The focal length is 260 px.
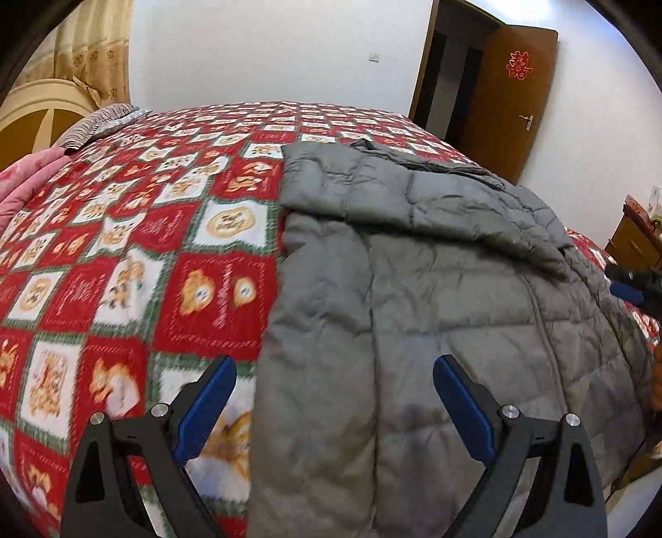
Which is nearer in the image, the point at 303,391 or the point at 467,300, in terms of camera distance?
the point at 303,391

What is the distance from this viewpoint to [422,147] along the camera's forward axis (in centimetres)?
58.3

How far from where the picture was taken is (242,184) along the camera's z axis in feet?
0.968

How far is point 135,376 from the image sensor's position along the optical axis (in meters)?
0.115

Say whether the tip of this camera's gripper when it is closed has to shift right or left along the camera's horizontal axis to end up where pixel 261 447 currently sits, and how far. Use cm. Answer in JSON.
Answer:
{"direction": "left", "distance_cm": 3.6}

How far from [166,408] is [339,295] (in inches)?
4.89

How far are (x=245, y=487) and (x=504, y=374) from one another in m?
0.182

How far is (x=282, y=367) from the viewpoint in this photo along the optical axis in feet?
0.439

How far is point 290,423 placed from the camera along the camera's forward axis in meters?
0.114

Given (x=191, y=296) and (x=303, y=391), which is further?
(x=191, y=296)

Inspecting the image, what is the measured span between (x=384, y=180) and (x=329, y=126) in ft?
1.596

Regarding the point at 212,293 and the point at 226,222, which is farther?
the point at 226,222

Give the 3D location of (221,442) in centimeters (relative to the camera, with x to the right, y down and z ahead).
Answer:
(-6.1, 8.6, 11.1)

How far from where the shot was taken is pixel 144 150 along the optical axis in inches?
16.21

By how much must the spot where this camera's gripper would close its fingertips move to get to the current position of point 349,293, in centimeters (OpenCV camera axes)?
(1.1, -3.0, 4.1)

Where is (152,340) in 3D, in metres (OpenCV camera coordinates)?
(-0.118, 0.036, 0.134)

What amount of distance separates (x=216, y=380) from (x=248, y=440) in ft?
0.183

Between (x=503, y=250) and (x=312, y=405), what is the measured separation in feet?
0.781

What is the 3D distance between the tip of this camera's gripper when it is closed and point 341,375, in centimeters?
1.6

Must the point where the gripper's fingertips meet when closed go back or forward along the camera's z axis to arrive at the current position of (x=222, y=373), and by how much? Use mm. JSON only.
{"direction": "back", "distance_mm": 39}

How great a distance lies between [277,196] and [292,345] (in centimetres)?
19.4

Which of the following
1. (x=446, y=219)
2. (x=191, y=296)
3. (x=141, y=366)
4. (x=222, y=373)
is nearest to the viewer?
(x=222, y=373)

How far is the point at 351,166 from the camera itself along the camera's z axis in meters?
0.274

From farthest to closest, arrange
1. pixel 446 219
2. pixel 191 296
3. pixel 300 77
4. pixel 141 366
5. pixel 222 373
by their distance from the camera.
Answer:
pixel 300 77, pixel 446 219, pixel 191 296, pixel 141 366, pixel 222 373

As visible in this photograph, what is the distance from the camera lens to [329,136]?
20.52 inches

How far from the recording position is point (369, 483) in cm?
9.8

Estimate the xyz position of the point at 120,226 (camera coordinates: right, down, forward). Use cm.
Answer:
(-23.6, -6.5, 20.5)
